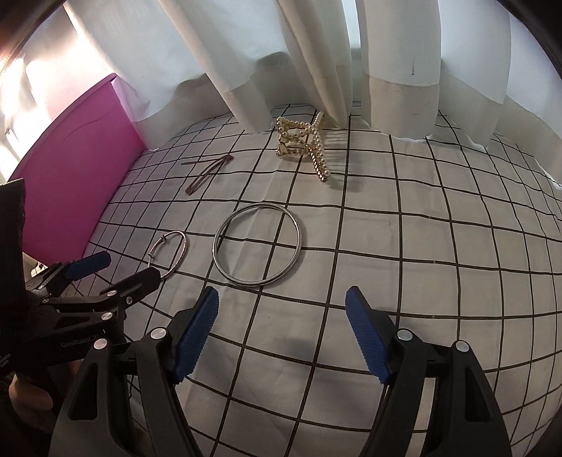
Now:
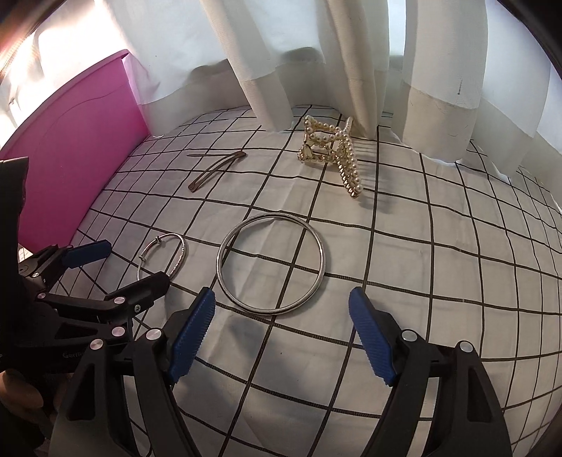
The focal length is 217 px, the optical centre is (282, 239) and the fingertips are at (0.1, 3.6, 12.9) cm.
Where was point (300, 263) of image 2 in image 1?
[281, 241]
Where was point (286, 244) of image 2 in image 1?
[268, 227]
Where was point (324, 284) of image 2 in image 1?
[301, 256]
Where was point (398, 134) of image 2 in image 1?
[367, 120]
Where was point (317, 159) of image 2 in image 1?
[292, 153]
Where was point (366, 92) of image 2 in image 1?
[331, 87]
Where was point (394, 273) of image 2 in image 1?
[364, 242]
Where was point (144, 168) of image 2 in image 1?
[144, 179]
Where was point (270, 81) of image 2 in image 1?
[247, 89]
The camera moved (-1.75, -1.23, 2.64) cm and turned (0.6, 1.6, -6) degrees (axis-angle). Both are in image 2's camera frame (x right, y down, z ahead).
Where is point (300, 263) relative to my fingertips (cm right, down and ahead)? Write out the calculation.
In image 1: (281, 241)
Lens distortion: small
With the camera's turn undone = (281, 241) rotated by (-0.6, -1.6, 6) degrees = (275, 243)
Parallax in x = 275 - 300 = -25 px
Pixels from centre = 275 - 282 = -7 px
Depth = (focal length * move right - pixels from centre * move ahead) / parallax = (217 * (-1.75) - (-7) * 2.64) / (-25) = (-379.75 - (-18.48)) / (-25) = -361.27 / (-25) = 14.5 cm
Right of the camera = (x - centre x) * depth / focal length = (300 - 282) * 14.5 / 217 = 1.2 cm
Down from the camera = (y - centre y) * depth / focal length = (263 - 239) * 14.5 / 217 = 1.6 cm
Offset = (right, down, depth) - fingertips = (1.2, 1.6, 14.5) - (0.1, 3.6, 12.9) = (1.1, -2.0, 1.6) cm
Between the fingers? no
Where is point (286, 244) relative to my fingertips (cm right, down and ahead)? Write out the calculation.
In image 1: (268, 227)
Lens distortion: small
With the camera's turn undone = (268, 227) rotated by (-0.6, -1.6, 6) degrees = (263, 228)
Parallax in x = 263 - 286 = -23 px
Pixels from centre = 263 - 282 = -19 px
Depth = (focal length * move right - pixels from centre * move ahead) / parallax = (217 * (-1.75) - (-19) * 2.64) / (-23) = (-379.75 - (-50.16)) / (-23) = -329.59 / (-23) = 14.3 cm
Right of the camera = (x - centre x) * depth / focal length = (286 - 282) * 14.3 / 217 = 0.3 cm
Down from the camera = (y - centre y) * depth / focal length = (244 - 239) * 14.3 / 217 = 0.3 cm
Offset = (right, down, depth) - fingertips = (0.3, 0.3, 14.3) - (0.1, 3.6, 12.9) = (0.2, -3.3, 1.4) cm
Between the fingers? no
